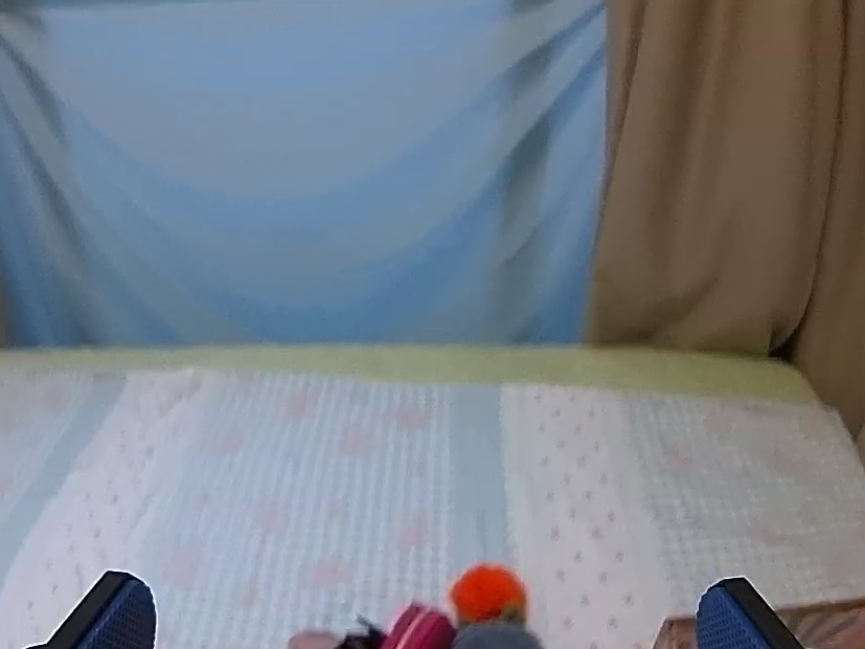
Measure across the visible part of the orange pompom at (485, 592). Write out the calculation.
True size ≈ 7.4 cm
Edges: (448, 594), (525, 590)
Size in the image = √((525 − 448)² + (594 − 590)²) = 77 px
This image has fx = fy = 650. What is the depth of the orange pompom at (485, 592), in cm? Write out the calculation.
Distance = focal length × true size ÷ size in the image = 650 × 7.4 ÷ 77 = 62.5 cm
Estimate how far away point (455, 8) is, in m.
0.895
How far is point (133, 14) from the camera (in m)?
0.863
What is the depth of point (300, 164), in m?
1.041
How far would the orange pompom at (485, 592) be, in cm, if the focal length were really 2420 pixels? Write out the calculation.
Distance = focal length × true size ÷ size in the image = 2420 × 7.4 ÷ 77 = 232.6 cm
